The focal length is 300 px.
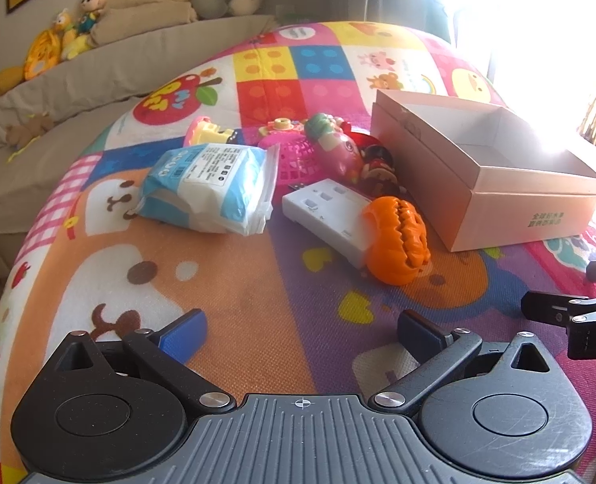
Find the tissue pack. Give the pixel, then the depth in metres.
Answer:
(209,186), 0.188 metres

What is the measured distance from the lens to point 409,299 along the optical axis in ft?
0.546

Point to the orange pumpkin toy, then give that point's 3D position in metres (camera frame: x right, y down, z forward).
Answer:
(398, 242), at (0.056, 0.000, 0.160)

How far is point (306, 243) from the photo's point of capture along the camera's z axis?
0.204 metres

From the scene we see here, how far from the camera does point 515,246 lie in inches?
7.85

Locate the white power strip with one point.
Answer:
(325,214)

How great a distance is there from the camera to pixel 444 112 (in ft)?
1.085

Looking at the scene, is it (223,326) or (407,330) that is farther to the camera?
(223,326)

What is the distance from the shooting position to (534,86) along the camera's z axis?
1.658 metres

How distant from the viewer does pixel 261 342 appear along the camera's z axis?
0.148 m

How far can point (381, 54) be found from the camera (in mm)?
474

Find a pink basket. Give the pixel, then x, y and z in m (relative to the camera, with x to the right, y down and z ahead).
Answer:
(289, 158), at (-0.008, -0.071, 0.246)

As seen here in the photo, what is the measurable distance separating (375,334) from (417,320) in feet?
0.125

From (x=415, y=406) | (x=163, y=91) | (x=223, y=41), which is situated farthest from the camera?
(x=223, y=41)

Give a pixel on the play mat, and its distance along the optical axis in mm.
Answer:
[237,297], 171 mm

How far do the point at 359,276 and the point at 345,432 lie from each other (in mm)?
134

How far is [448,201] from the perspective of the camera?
189 millimetres

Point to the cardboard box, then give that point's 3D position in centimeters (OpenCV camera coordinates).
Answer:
[487, 178], at (11.9, -4.0, 15.6)

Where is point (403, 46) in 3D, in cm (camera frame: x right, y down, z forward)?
(21.7, -40.4, 48.8)

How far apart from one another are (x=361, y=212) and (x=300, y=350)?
0.319 feet

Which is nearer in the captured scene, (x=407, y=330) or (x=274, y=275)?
(x=407, y=330)

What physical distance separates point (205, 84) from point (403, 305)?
419mm

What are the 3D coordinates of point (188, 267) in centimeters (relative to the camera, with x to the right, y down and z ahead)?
(-7.3, 1.7, 18.9)
